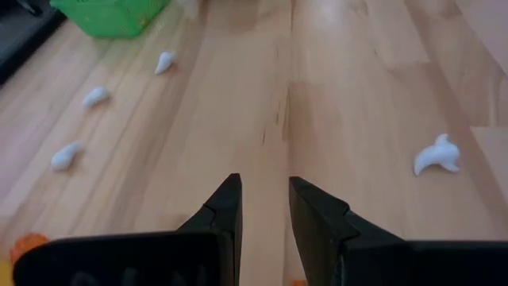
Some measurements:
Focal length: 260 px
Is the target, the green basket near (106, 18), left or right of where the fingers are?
Left, no doubt.

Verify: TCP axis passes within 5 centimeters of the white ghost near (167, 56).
No.

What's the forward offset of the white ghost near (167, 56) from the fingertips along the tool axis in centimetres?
23 centimeters.

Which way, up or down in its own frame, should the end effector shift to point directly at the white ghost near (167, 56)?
In gripper coordinates, the vertical direction toward the white ghost near (167, 56) is up.

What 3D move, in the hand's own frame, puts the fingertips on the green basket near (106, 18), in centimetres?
Move the gripper 21 centimeters left, 10 centimeters up and 28 centimeters forward.

